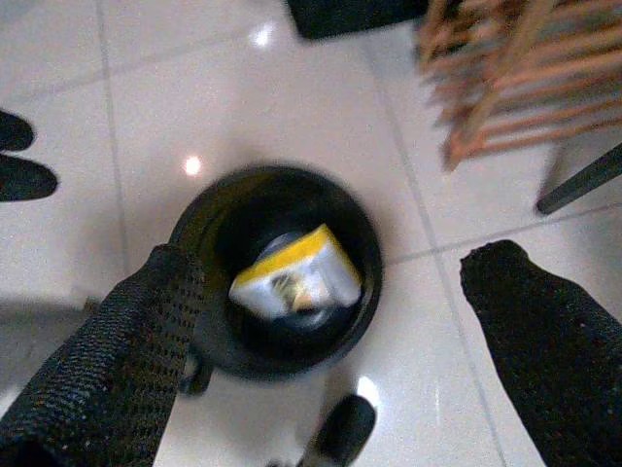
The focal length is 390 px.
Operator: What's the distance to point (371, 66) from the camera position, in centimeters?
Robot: 71.6
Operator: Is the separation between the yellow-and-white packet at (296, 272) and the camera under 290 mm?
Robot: Nope
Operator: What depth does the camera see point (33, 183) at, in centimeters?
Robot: 20.4
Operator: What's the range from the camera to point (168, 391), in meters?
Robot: 0.076
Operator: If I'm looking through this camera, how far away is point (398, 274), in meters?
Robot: 0.636
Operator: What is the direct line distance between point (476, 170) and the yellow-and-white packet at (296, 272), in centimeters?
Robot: 35.2
